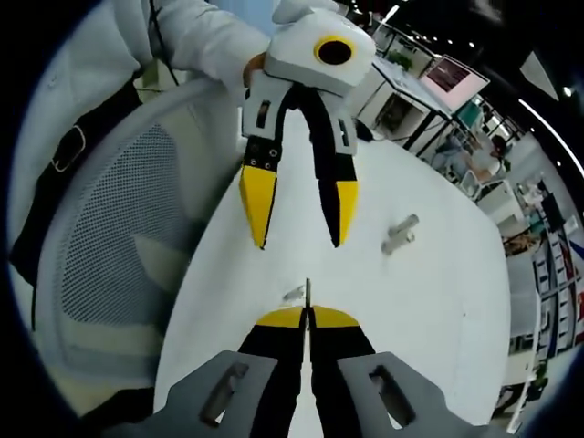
> If I'm looking through this camera, how far away is the spot at pixel 417,230?
37.5cm
> When you look at this picture and think about how far things are from the camera, which would you say is nearer, the spot at pixel 303,81 or the spot at pixel 162,109?
the spot at pixel 303,81
> Which sits in front relative to the camera, the spot at pixel 388,89 or the spot at pixel 215,352?
the spot at pixel 215,352
> How far does the camera sit from the spot at pixel 179,338?
17.2cm
> How far is the spot at pixel 179,338 from the spot at pixel 370,285?
28.9cm
> What's the z-distance of the spot at pixel 370,285 from the camera?
28.3cm
